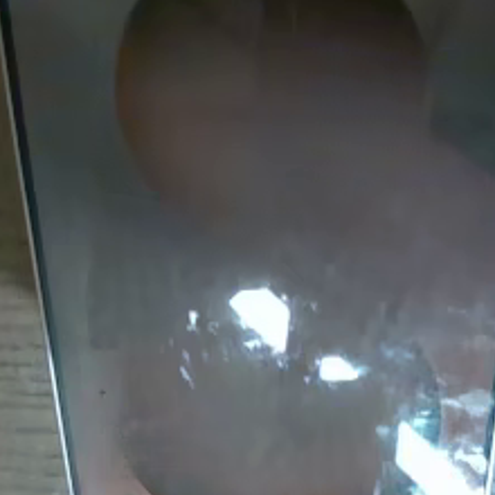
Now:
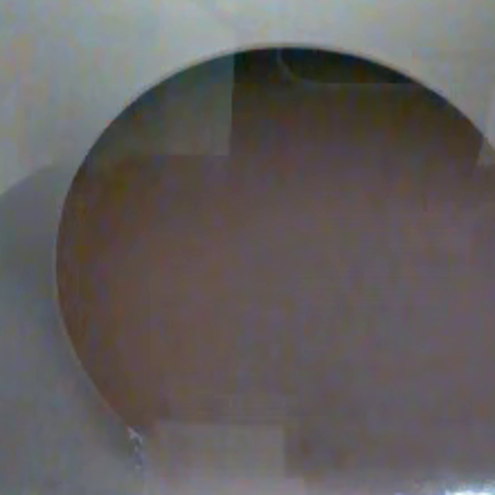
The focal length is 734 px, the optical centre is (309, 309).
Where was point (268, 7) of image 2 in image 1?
out of view
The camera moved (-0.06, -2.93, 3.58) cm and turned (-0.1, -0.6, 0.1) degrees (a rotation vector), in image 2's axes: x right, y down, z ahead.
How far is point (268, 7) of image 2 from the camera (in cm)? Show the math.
Same point in image 1: out of view, so can't triangulate
Depth by eye ≈ 6.3 cm
